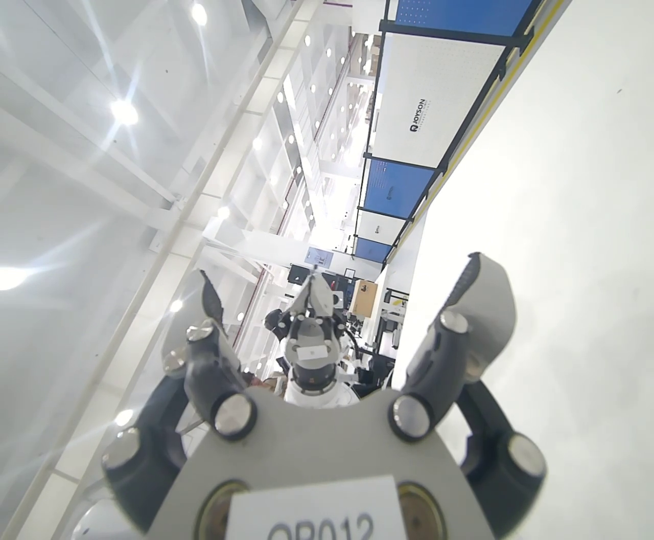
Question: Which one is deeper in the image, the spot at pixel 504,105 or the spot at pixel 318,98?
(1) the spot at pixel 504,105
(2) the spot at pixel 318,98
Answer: (2)

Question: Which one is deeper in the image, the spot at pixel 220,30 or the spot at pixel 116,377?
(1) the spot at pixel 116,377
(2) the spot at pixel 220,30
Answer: (2)

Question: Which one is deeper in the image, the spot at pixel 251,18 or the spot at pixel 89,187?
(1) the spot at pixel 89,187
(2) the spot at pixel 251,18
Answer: (2)

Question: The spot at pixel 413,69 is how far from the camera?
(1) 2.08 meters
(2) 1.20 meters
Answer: (1)

